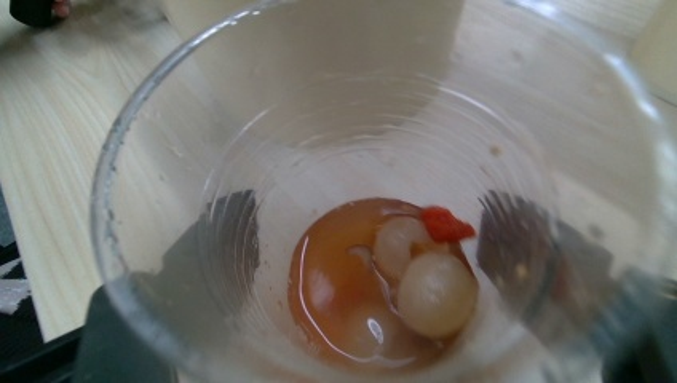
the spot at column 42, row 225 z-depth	16.8 centimeters
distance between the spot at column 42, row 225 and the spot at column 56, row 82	11.9 centimeters
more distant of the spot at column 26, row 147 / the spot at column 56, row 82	the spot at column 56, row 82
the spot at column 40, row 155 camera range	19.5 centimeters
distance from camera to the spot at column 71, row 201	17.4 centimeters
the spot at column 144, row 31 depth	25.0 centimeters
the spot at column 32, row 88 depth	23.1 centimeters
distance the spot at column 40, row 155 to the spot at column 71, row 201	4.7 centimeters
